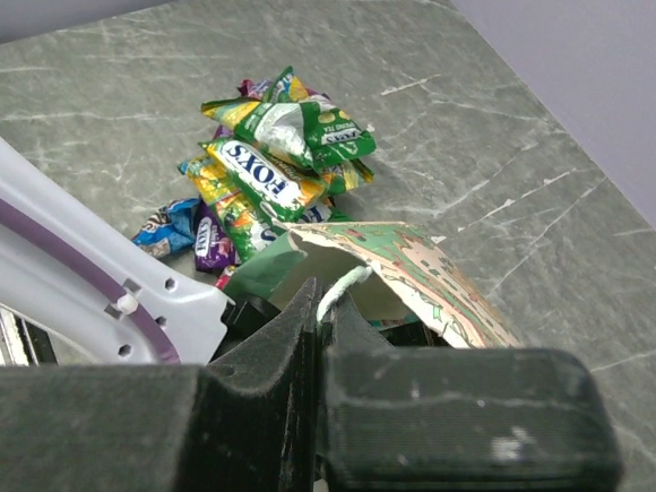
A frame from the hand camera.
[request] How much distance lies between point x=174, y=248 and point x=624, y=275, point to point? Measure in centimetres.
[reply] 54.3 centimetres
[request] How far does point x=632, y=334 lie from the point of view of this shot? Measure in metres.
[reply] 0.514 metres
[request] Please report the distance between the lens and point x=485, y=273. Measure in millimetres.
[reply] 525 millimetres
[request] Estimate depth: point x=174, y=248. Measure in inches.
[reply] 18.7 inches
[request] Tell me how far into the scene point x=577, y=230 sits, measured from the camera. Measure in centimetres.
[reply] 56.5 centimetres
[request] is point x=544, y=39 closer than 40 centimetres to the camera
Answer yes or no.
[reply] no
